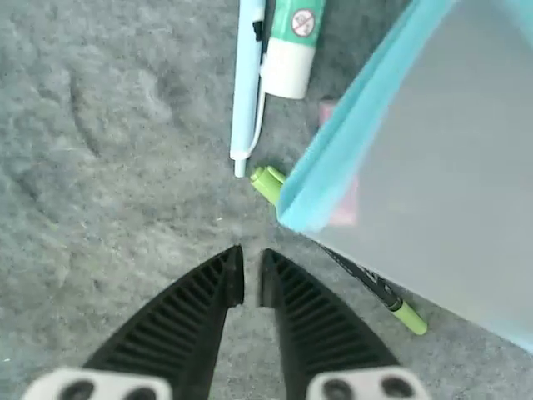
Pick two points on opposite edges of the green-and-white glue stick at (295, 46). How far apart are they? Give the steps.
Actual size ≈ 1.9 cm
Opposite edges: (269, 41), (315, 51)
Apparent size = √((315 - 269)² + (51 - 41)²) = 47 px
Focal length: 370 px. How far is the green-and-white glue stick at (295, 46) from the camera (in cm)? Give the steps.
Distance = focal length · actual size / apparent size = 370 · 1.9 / 47 = 15.0 cm
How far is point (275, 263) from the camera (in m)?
0.12
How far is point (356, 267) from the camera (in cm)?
20.5
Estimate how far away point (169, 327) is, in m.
0.09
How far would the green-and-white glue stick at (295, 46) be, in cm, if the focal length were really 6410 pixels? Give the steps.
Distance = focal length · actual size / apparent size = 6410 · 1.9 / 47 = 259.1 cm
